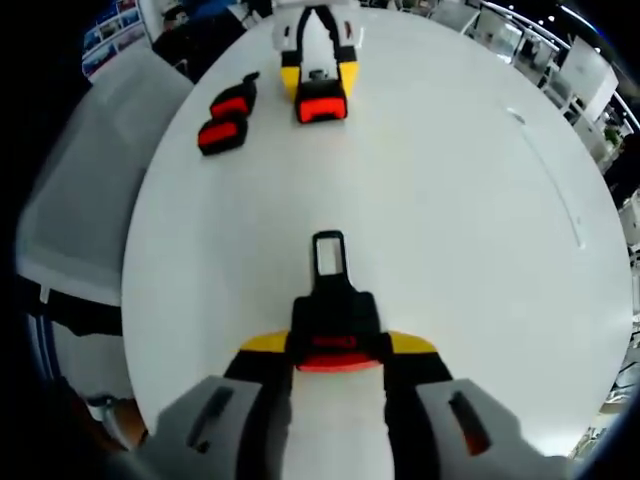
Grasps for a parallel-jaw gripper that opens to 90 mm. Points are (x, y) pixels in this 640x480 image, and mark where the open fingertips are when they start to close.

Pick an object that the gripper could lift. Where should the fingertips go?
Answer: [[288, 109], [352, 102]]

